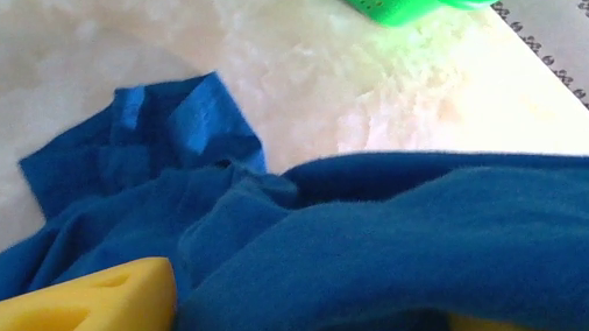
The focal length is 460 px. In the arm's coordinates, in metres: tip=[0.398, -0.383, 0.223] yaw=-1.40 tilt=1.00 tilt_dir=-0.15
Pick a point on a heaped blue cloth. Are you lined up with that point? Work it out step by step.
Heaped blue cloth: at (321, 270)
Spot straight below the gripper: (311, 284)
Error right in the picture ≈ -0.008 m, after correcting for the viewing angle (in raw pixels, the point is right of the landing spot)
Error up in the picture ≈ -0.001 m
Picture right, in the arm's axes = (cos(yaw), sin(yaw)) = (cos(-1.40), sin(-1.40)) = (0.170, -0.985)
Picture up, in the arm's axes = (-sin(yaw), cos(yaw)) = (0.985, 0.170)
Move = error right * picture right + error up * picture up = -0.008 * (0.170, -0.985) + (-0.001) * (0.985, 0.170) = (-0.002, 0.008) m
Goal = tip + move = (0.398, -0.383) + (-0.002, 0.008) = (0.396, -0.375) m
Length of the move = sqrt((-0.002)^2 + 0.008^2) = 0.008 m
Lined up (within 0.02 m)? 0.008 < 0.02, so yes
